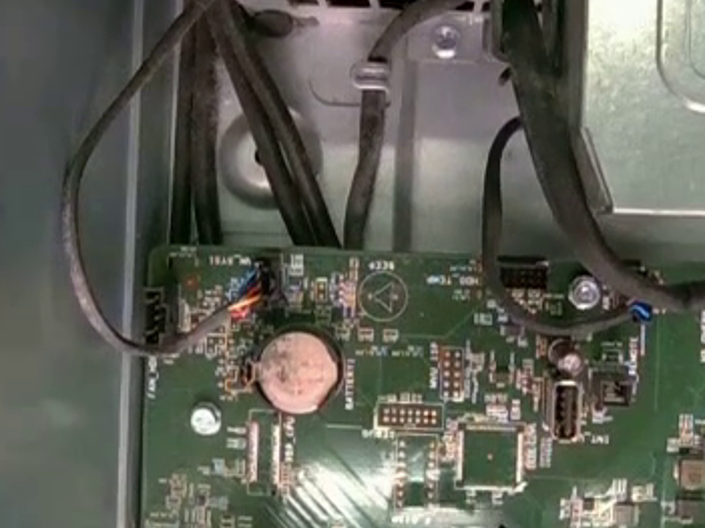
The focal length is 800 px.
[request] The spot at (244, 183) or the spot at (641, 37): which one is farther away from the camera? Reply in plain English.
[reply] Of the spot at (244, 183) and the spot at (641, 37), the one farther from the camera is the spot at (244, 183).
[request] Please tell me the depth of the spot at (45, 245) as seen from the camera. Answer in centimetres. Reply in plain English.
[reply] The image puts the spot at (45, 245) at a depth of 16.1 cm.
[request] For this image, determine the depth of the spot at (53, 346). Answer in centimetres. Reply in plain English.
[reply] The camera sees the spot at (53, 346) at a depth of 16.6 cm.
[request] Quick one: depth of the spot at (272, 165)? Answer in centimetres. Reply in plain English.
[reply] The image puts the spot at (272, 165) at a depth of 21.1 cm.
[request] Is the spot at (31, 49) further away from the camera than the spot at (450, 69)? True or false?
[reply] false
